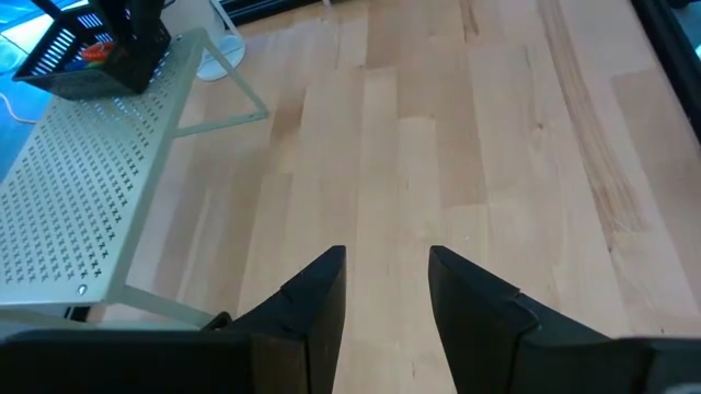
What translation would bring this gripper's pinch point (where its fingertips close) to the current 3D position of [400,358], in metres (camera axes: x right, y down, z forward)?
(0.032, 0.125, 0.214)

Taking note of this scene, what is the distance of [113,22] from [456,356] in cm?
44.6

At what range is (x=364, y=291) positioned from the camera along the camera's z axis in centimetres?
36.3

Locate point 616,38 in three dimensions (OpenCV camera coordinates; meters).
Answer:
(0.301, -0.186, 0.403)

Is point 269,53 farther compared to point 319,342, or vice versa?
point 269,53

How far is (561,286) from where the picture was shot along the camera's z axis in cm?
30.7

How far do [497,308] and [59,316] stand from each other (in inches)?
22.27

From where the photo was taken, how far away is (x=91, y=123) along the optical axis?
397mm

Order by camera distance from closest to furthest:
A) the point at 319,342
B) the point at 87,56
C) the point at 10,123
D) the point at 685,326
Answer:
the point at 319,342, the point at 685,326, the point at 87,56, the point at 10,123

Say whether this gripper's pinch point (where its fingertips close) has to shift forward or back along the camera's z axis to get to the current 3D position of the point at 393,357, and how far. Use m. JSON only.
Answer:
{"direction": "forward", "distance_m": 0.216}

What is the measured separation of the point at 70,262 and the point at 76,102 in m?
0.236

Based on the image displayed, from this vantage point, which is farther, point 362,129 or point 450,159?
point 362,129

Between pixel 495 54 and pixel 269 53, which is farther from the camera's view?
pixel 269 53

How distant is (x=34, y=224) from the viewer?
1.130ft

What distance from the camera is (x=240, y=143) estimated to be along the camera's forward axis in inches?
20.82

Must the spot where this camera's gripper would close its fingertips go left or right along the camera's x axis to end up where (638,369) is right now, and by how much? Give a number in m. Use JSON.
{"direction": "right", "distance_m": 0.020}

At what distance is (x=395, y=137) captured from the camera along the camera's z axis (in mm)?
440

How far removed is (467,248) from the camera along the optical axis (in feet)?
1.143

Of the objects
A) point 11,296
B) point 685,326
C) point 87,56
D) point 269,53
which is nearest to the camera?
point 685,326

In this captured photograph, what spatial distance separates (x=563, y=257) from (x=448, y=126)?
0.627 feet

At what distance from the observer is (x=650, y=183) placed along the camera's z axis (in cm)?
32.1

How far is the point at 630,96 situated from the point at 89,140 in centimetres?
57.8

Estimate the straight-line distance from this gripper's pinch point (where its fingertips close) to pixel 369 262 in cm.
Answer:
27.0

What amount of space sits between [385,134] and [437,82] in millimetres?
98

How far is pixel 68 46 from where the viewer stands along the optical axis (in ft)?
1.420

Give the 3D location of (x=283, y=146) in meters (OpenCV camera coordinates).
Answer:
(-0.099, -0.076, 0.497)

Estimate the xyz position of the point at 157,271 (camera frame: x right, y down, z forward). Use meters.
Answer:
(-0.261, 0.095, 0.467)
